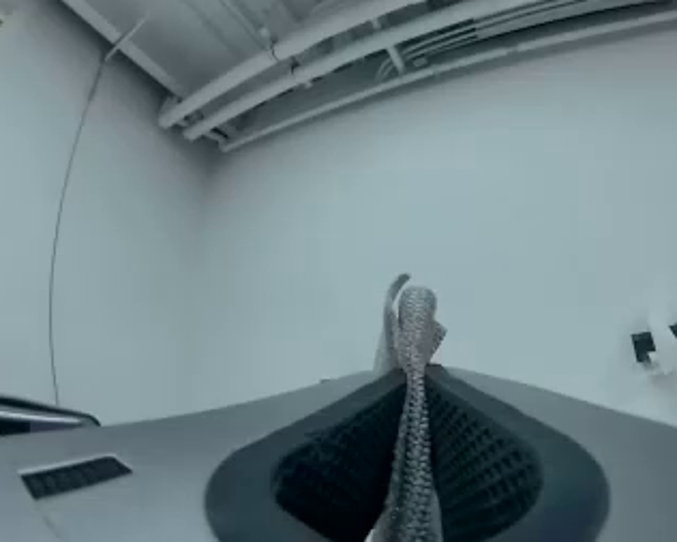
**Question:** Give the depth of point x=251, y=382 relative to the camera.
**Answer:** 1706 mm or so.

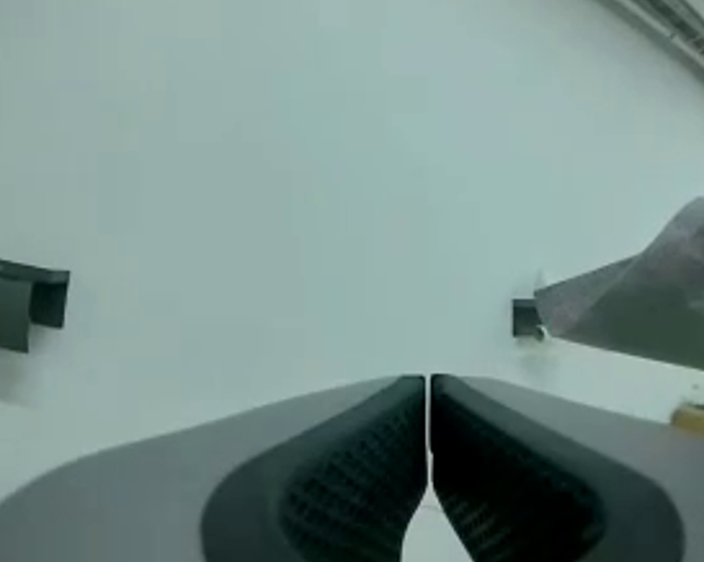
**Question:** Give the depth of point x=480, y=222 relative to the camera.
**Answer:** 995 mm or so.

